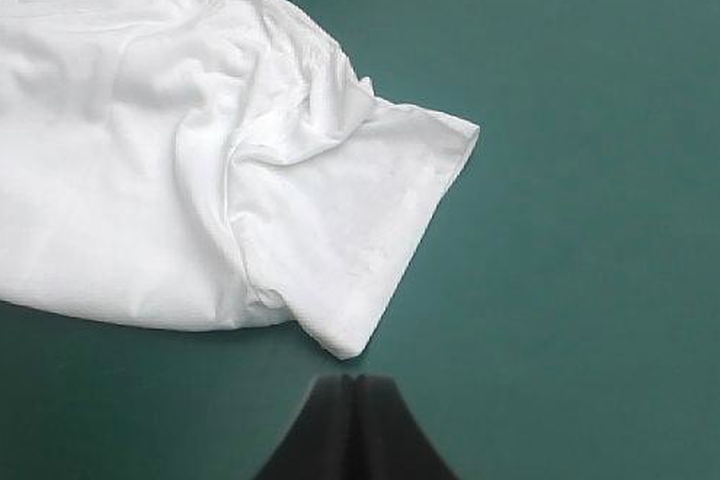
the sleeve near (360, 200) distance along gripper axis (cm) = 34.0
the sleeve near (360, 200) offset left or right (cm; positive means right) = +0.7
